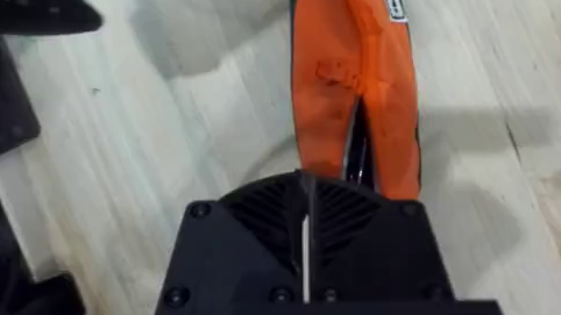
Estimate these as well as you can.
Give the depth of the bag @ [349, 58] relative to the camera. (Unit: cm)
The depth is 26.7cm.
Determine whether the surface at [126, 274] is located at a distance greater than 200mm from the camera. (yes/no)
yes
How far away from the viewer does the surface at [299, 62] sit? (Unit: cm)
Estimated at 31.0cm.
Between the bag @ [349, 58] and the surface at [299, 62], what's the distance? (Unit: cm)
Looks like 5.3cm.
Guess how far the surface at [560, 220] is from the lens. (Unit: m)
It's 0.322m away.
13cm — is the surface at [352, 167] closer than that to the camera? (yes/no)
no
